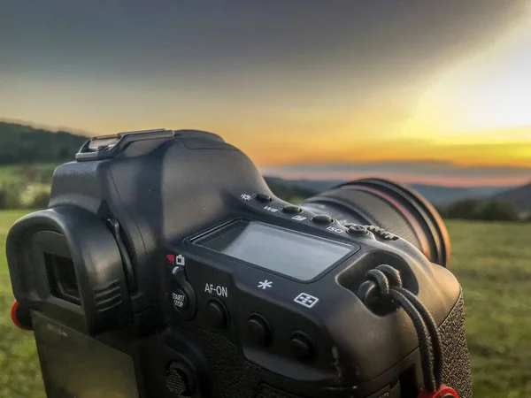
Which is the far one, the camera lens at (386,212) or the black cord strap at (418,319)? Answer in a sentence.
I think the camera lens.

